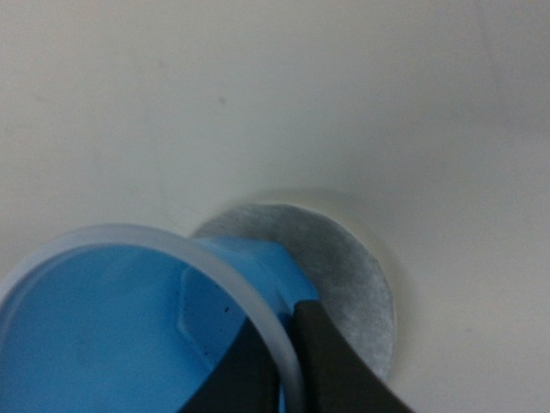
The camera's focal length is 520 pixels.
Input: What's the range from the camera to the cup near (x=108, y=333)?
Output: about 6.2 inches
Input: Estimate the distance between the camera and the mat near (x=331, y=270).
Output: about 7.1 inches
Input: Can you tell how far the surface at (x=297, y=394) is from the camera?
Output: about 3.7 inches
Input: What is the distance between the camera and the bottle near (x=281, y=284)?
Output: There isn't a bottle in this view.
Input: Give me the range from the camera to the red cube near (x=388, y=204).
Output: I can't find the red cube in this picture.
